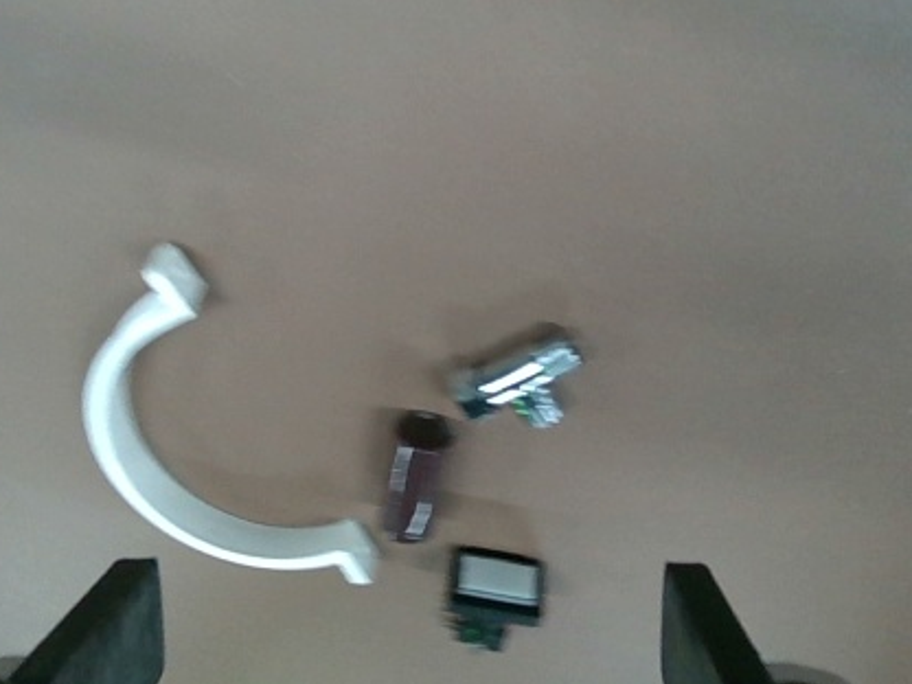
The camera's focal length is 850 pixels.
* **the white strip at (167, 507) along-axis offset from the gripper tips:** 27 cm
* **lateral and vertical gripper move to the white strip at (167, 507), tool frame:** Left: 14 cm / down: 7 cm
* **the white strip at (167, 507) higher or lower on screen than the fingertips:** Higher
